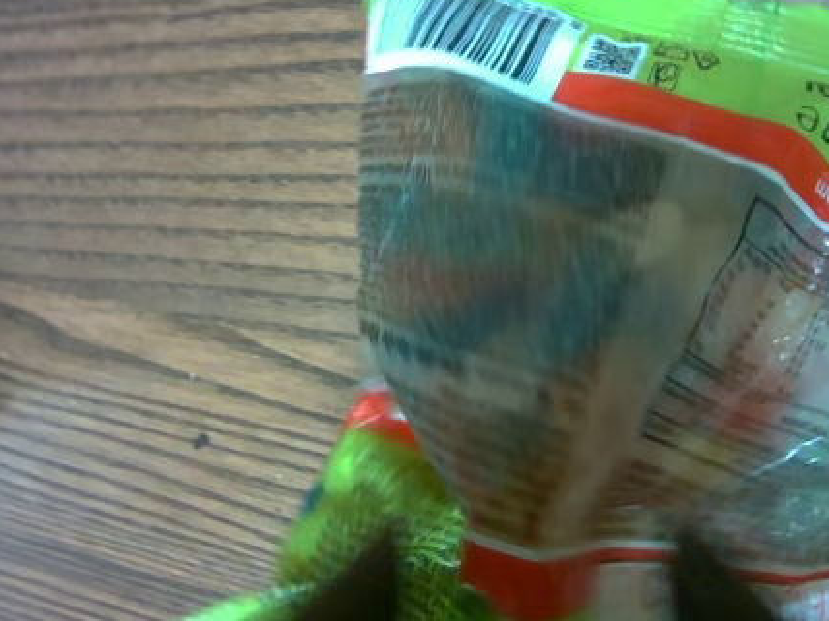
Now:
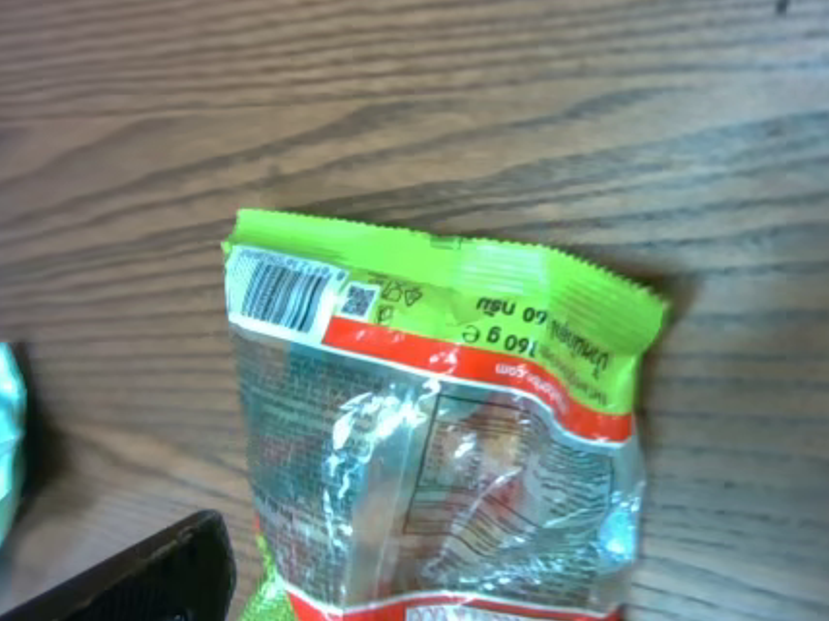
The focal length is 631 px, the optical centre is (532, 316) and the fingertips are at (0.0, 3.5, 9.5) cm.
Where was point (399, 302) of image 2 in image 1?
[688, 62]
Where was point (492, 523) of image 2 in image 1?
[769, 427]
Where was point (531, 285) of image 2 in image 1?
out of view
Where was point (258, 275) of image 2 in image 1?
out of view
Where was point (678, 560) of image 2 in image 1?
out of view
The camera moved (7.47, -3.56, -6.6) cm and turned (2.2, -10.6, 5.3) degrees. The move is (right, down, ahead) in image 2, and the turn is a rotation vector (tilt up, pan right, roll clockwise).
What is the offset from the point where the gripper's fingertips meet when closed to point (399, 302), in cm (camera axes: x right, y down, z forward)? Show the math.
Match in image 1: (688, 62)
Lens distortion: small
Corrected for the turn = (688, 62) rotated by (-2.2, 10.6, -5.3) degrees = (791, 56)
Shift in x = 791 - 399 = 392 px
Pixels from centre = 791 - 532 = 259 px
Depth = (focal length × move right - pixels from centre × move ahead) / shift = (631 × 7.47 - 259 × (-6.6)) / 392 = (4713.57 - (-1709.4)) / 392 = 6422.97 / 392 = 16.4 cm
Right of the camera = (x - centre x) × depth / focal length = (399 - 532) × 16.4 / 631 = -3.5 cm
Down from the camera = (y - centre y) × depth / focal length = (302 - 316) × 16.4 / 631 = -0.4 cm
From the fingertips = (right, down, depth) - fingertips = (-3.5, -0.4, 16.4) - (0.0, 3.5, 9.5) = (-3.5, -3.9, 6.9) cm
Would the fingertips close on that exact spot? no
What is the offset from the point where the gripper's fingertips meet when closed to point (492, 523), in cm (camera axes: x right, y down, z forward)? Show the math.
Match in image 1: (769, 427)
Lens distortion: small
Corrected for the turn = (769, 427) rotated by (-2.2, 10.6, -5.3) degrees = (928, 434)
Shift in x = 928 - 492 = 436 px
Pixels from centre = 928 - 532 = 396 px
Depth = (focal length × move right - pixels from centre × move ahead) / shift = (631 × 7.47 - 396 × (-6.6)) / 436 = (4713.57 - (-2613.6)) / 436 = 7327.17 / 436 = 16.8 cm
Right of the camera = (x - centre x) × depth / focal length = (492 - 532) × 16.8 / 631 = -1.1 cm
Down from the camera = (y - centre y) × depth / focal length = (523 - 316) × 16.8 / 631 = 5.5 cm
From the fingertips = (right, down, depth) - fingertips = (-1.1, 5.5, 16.8) - (0.0, 3.5, 9.5) = (-1.1, 2.0, 7.3) cm
Would the fingertips close on that exact spot? no
